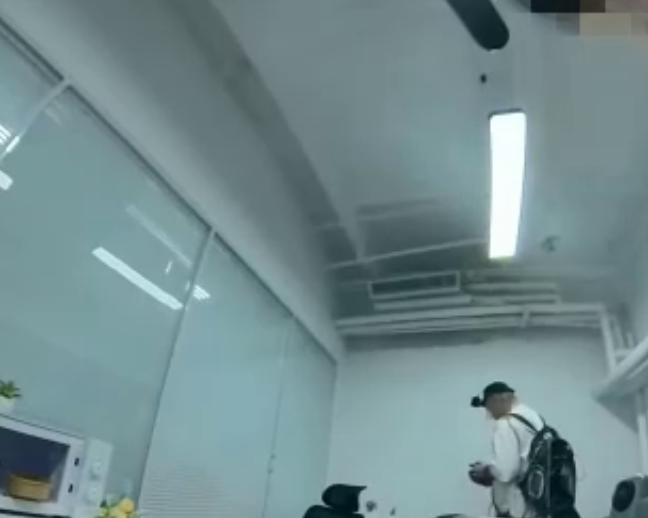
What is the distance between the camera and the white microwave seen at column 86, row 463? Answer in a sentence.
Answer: The white microwave seen at column 86, row 463 sits 62.1 centimeters from the camera.
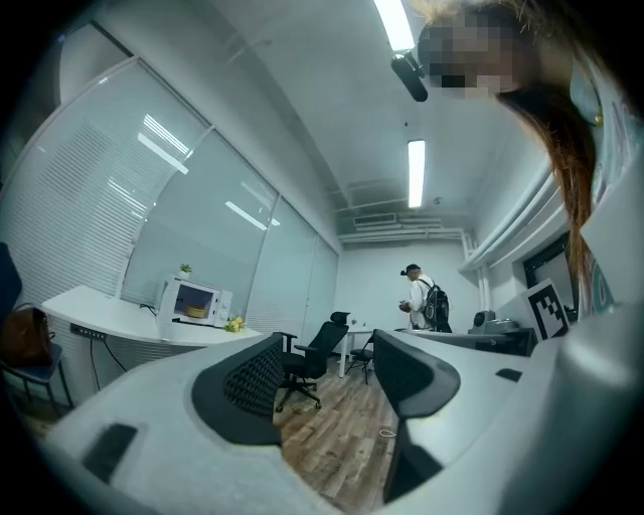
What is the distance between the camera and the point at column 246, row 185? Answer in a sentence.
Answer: The point at column 246, row 185 sits 137.3 centimeters from the camera.
